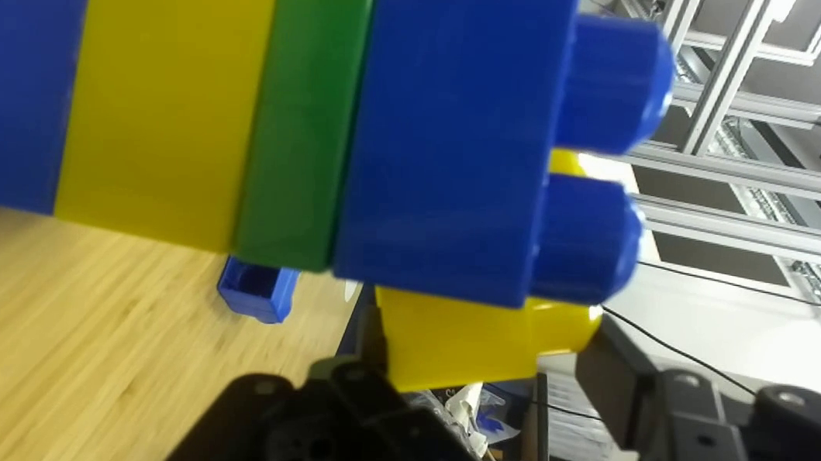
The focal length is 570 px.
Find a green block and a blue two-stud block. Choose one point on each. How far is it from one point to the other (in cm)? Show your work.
Green block: at (311, 76), depth ≈ 10.5 cm
Blue two-stud block: at (459, 229), depth ≈ 10.6 cm
Gap across the image ≈ 3.9 cm
Depth gap = 10.6 − 10.5 = 0.1 cm
Distance = √(gap across the image² + depth gap²) = √(3.9² + 0.1²) = 3.9 cm
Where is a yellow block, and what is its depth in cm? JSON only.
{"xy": [173, 45], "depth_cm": 10.9}
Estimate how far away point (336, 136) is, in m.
0.106
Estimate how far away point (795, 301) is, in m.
2.277
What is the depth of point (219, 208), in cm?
11.2
